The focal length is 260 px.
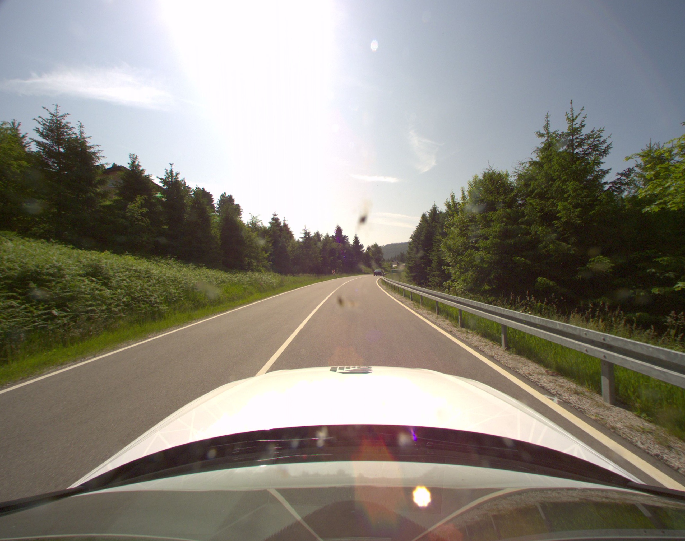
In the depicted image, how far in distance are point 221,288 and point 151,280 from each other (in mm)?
4468

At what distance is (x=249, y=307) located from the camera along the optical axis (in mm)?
11434

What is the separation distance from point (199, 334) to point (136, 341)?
1.30 meters

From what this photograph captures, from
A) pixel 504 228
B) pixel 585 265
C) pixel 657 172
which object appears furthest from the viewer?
pixel 504 228

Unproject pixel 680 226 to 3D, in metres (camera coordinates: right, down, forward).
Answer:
(12.42, -1.55, 9.56)

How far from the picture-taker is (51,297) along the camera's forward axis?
6853 mm

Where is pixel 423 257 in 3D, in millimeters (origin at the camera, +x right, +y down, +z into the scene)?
(10836, -1542, 36405)

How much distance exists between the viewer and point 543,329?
3.87m

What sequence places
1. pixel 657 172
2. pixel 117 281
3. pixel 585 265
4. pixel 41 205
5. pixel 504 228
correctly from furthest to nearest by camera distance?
pixel 41 205
pixel 504 228
pixel 585 265
pixel 117 281
pixel 657 172

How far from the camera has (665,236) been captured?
1034 cm

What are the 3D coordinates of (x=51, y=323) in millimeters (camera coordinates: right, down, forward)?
(-7618, 1397, 6608)

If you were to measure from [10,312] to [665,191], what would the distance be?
1536 centimetres

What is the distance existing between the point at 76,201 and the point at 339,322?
63.0 feet

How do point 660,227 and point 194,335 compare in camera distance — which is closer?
point 194,335

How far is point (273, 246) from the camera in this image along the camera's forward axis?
41.5 meters

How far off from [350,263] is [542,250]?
64130 mm

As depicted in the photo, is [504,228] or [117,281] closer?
[117,281]

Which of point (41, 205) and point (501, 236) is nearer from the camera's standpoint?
point (501, 236)

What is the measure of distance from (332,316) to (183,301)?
7510 mm

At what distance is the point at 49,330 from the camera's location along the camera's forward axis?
6.36m

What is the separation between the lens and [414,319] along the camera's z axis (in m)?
7.62

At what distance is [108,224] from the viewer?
18.1 m

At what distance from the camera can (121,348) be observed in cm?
550
